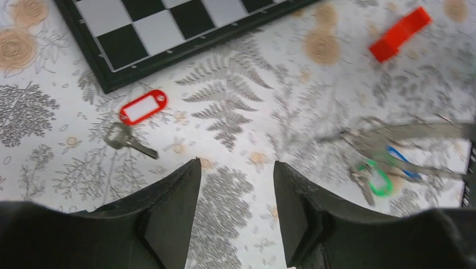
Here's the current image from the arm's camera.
Which should be considered farther from the gripper's fingertips, the red-tagged key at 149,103 or the chessboard at 136,35?
the chessboard
To get to the floral cloth at 280,86, must the chessboard at 136,35 move right or left in the picture?
right
If the gripper travels 200 mm the way it's pointing, do its fingertips stop short of the point level with the floral cloth at 280,86? Write 1 for yes and 0 for no.
0
In the image, should the floral cloth at 280,86 move up or down to reach the chessboard at 136,35?
up
